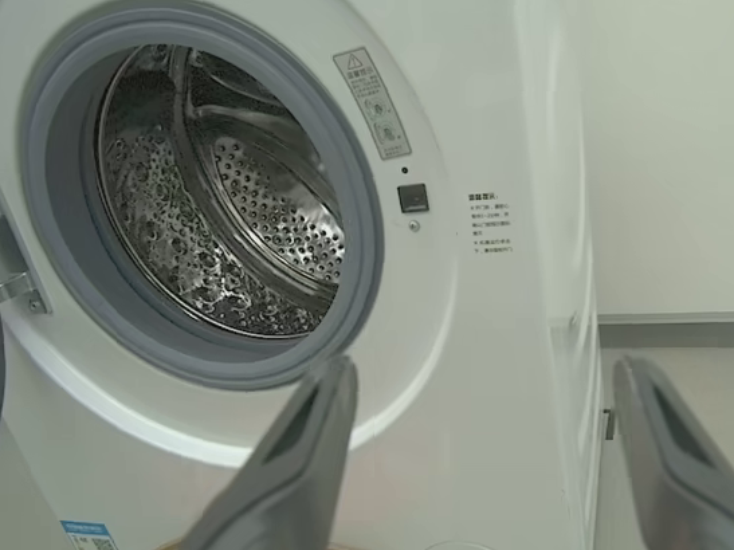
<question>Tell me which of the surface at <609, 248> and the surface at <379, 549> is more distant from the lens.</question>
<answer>The surface at <609, 248></answer>
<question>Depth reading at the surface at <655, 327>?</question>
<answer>1.220 m</answer>
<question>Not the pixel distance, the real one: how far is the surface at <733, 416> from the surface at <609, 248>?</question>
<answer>0.346 m</answer>
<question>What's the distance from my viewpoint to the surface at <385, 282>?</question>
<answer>0.555 m</answer>
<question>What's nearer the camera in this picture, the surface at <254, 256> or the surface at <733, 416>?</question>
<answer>The surface at <254, 256></answer>
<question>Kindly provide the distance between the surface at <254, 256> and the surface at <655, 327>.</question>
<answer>0.838 m</answer>
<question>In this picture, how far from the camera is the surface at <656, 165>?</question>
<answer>1.042 m</answer>
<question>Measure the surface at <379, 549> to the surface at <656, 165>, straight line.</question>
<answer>0.751 m</answer>
